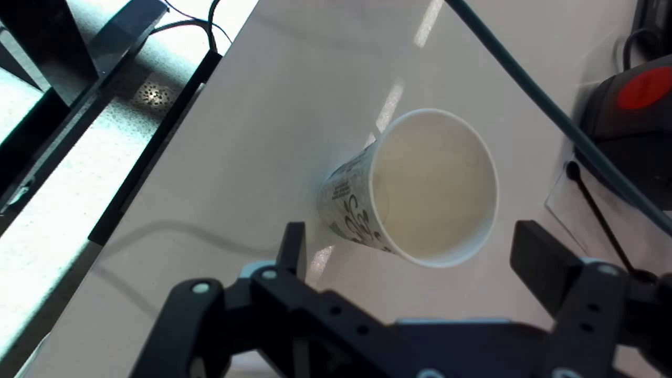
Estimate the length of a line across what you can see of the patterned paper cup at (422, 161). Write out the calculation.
Actual size ≈ 8.3 cm
Edge pixels: (391, 252), (441, 110)
Apparent size = √((441 − 391)² + (252 − 110)²) = 151 px
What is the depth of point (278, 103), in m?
0.301
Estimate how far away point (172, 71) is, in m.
1.128
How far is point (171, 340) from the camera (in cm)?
8.8
